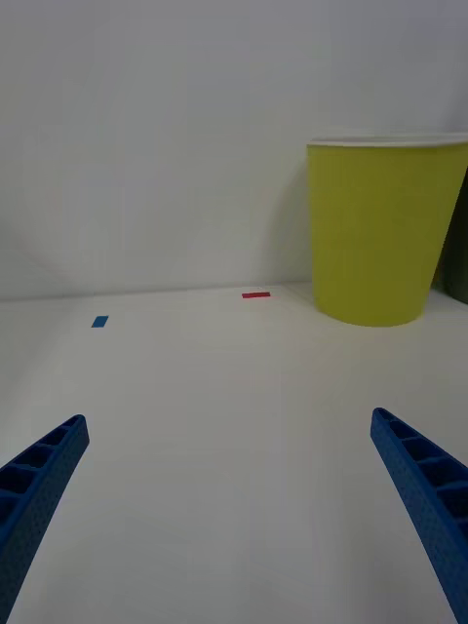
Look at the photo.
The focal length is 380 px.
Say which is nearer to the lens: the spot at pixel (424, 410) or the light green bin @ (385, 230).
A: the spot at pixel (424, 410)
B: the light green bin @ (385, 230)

A

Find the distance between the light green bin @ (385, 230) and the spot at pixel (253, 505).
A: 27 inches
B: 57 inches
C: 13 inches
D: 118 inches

C

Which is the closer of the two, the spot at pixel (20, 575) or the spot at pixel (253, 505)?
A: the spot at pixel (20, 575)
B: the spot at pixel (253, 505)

A

